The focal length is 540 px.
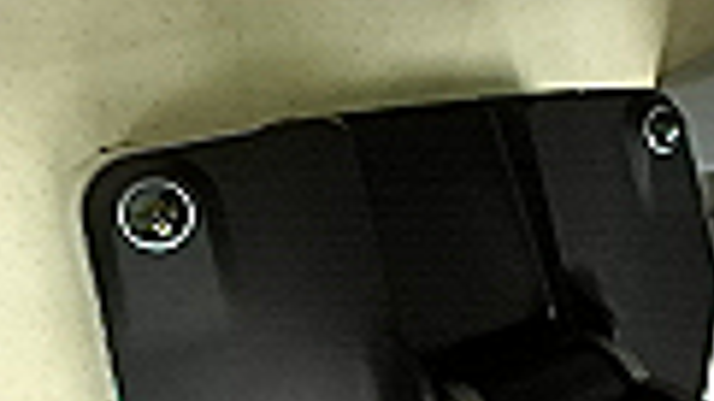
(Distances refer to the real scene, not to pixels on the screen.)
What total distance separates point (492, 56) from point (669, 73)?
401 mm

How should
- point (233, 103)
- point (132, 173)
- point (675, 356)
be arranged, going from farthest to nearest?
point (233, 103) → point (675, 356) → point (132, 173)

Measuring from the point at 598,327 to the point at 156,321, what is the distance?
0.40m

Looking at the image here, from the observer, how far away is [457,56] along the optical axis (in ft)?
2.83

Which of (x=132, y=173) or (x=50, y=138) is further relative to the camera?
(x=50, y=138)

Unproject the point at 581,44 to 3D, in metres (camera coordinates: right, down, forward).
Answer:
(0.401, -0.279, 0.947)

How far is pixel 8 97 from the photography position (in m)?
0.67

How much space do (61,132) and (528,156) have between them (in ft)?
1.81

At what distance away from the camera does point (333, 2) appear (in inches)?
31.39

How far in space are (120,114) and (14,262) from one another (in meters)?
0.21

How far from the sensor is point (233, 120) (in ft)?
2.44

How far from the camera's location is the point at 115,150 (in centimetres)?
69.3

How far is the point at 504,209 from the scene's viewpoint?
568mm

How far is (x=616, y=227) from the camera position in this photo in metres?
0.57

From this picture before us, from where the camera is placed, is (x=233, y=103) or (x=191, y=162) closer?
(x=191, y=162)

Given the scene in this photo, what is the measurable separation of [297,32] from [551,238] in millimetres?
460

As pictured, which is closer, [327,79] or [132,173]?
[132,173]

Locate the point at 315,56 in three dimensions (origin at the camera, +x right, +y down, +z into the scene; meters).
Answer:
(-0.057, -0.206, 0.786)

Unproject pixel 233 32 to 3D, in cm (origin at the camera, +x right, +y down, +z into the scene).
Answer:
(-16.5, -22.6, 75.0)

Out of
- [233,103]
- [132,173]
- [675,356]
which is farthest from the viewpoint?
[233,103]

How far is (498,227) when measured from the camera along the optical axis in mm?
560

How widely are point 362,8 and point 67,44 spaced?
1.283 feet

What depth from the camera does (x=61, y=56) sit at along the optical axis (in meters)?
0.69
